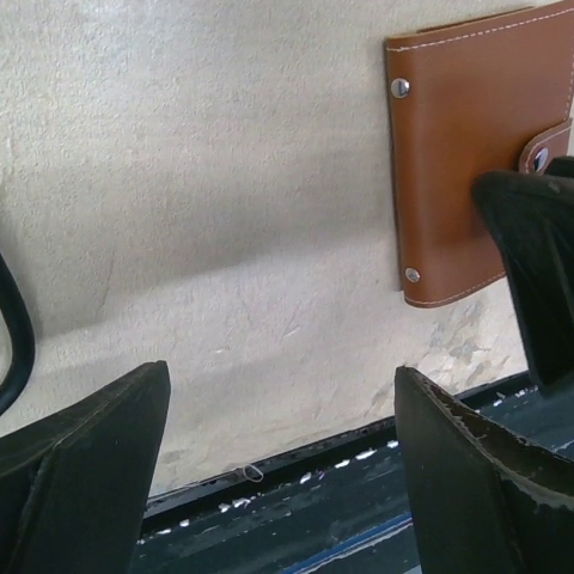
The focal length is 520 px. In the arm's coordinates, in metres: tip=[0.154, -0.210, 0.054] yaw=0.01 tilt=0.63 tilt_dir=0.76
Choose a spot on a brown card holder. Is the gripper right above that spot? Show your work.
Brown card holder: pixel (480, 72)
Going straight down, the gripper lands at: (221, 310)
Error right in the picture ≈ 0.094 m
Error up in the picture ≈ 0.080 m
Picture right, in the arm's axes = (cos(yaw), sin(yaw)) = (cos(0.01), sin(0.01)) = (1.000, 0.010)
Picture up, in the arm's axes = (-sin(yaw), cos(yaw)) = (-0.010, 1.000)
Move = error right × picture right + error up × picture up = 0.094 × (1.000, 0.010) + 0.080 × (-0.010, 1.000) = (0.093, 0.081) m
Target = tip + move = (0.154, -0.210) + (0.093, 0.081) = (0.247, -0.129) m
Length of the move = √(0.093² + 0.081²) = 0.123 m
Lined up (within 0.02 m)? 0.123 ≥ 0.02, so no
